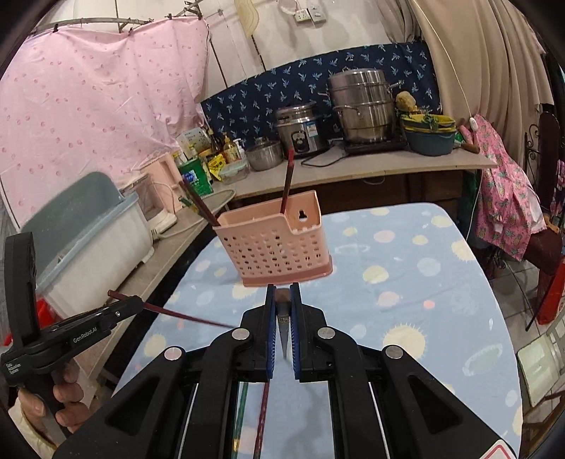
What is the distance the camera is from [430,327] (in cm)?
23.9

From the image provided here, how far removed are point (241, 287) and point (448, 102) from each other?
4.107 feet

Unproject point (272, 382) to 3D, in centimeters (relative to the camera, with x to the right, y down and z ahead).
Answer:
(-1.5, 20.1, 25.5)

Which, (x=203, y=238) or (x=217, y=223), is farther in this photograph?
(x=203, y=238)

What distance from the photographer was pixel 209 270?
53.1 centimetres

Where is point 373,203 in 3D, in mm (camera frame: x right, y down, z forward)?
(364, -137, 838)

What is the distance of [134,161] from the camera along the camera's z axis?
2.530 ft

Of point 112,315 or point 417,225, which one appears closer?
point 112,315

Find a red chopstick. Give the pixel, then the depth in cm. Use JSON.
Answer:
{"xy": [262, 419], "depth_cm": 20.7}

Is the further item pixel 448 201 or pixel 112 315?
pixel 448 201

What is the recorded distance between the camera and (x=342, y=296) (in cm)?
34.6

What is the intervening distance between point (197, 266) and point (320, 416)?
0.476 meters

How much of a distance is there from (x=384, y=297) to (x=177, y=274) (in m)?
0.540

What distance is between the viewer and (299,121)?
2.969 ft

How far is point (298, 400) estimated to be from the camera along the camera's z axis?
224 mm

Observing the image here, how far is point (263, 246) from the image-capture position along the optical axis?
0.375 m

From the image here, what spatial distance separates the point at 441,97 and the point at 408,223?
35.78 inches

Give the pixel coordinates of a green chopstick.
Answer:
[239, 419]

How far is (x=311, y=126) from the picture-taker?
3.023 ft
